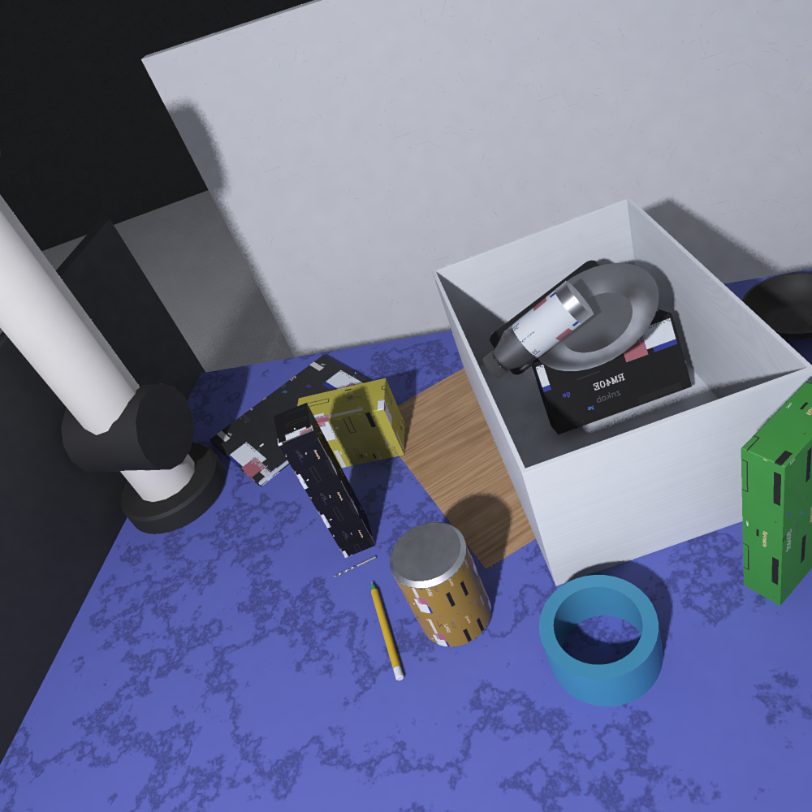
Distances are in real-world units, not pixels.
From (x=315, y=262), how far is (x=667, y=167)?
0.674 meters

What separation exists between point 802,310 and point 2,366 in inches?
38.08

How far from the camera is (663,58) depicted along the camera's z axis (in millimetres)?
1134

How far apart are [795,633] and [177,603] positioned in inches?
25.81

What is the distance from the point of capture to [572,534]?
0.692 metres

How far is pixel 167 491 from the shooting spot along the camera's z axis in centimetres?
96.7

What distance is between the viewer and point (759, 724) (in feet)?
1.929

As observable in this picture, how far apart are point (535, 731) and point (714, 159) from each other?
997mm

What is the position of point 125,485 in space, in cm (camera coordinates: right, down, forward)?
(-38.9, 11.1, 102.0)

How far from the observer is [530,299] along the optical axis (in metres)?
0.973

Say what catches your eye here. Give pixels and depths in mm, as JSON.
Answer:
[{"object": "pen", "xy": [386, 633], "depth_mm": 747}, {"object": "box", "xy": [779, 499], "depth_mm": 565}]

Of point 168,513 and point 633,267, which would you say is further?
point 168,513

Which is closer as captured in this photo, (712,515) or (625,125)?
(712,515)

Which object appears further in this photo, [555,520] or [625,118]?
[625,118]

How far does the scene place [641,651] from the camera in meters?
0.611

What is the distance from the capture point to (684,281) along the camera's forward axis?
819 mm

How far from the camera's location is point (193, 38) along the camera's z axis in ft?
12.131

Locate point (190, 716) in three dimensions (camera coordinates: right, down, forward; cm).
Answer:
(-22.2, 31.9, 75.5)
